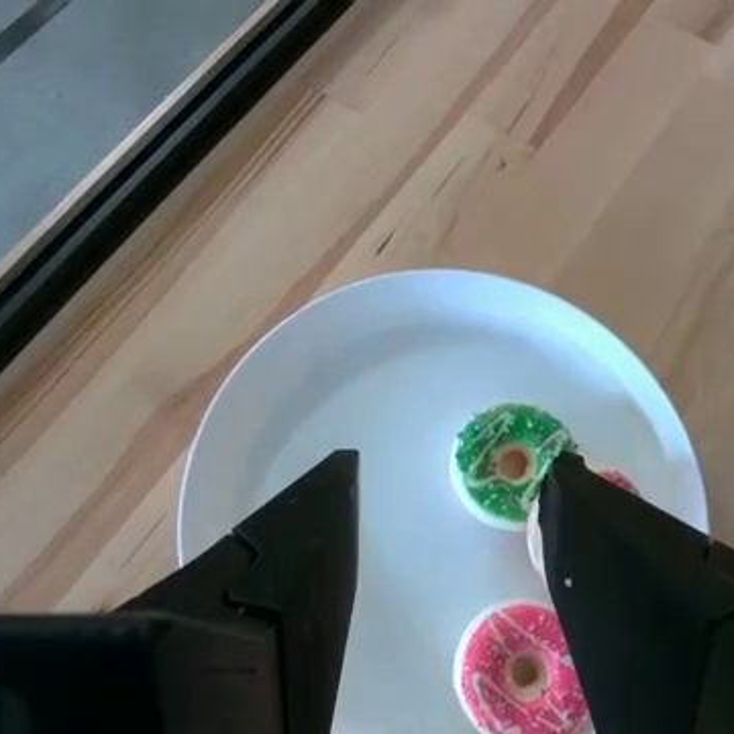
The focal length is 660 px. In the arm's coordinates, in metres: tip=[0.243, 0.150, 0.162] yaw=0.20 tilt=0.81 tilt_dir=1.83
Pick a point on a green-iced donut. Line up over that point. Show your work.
Green-iced donut: pixel (510, 453)
Spot straight below the gripper: (455, 612)
Gap right in the image ≈ 0.024 m
Gap up in the image ≈ 0.059 m
Image right, in the arm's axes = (cos(yaw), sin(yaw)) = (cos(0.20), sin(0.20)) = (0.980, 0.199)
Image up, in the arm's axes = (-sin(yaw), cos(yaw)) = (-0.199, 0.980)
Move = gap right × image right + gap up × image up = 0.024 × (0.980, 0.199) + 0.059 × (-0.199, 0.980) = (0.012, 0.063) m
Goal = tip + move = (0.243, 0.150) + (0.012, 0.063) = (0.255, 0.213) m
Length of the move = √(0.012² + 0.063²) = 0.064 m
Lined up before moving (within 0.02 m)? 0.064 ≥ 0.02, so no
